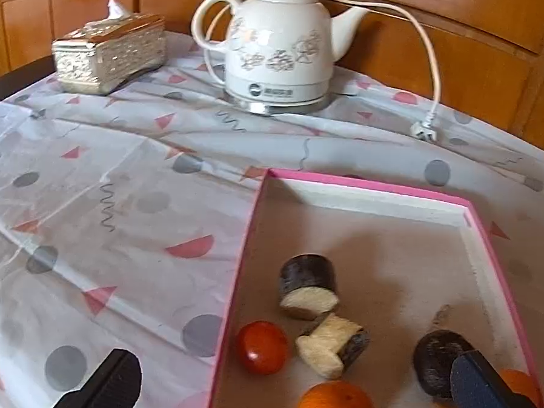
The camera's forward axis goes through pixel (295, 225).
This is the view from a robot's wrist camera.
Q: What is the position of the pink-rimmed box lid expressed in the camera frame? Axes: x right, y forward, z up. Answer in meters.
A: (0.107, 0.282, -0.018)
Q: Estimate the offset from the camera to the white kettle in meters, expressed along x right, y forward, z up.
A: (-0.017, 0.399, 0.234)
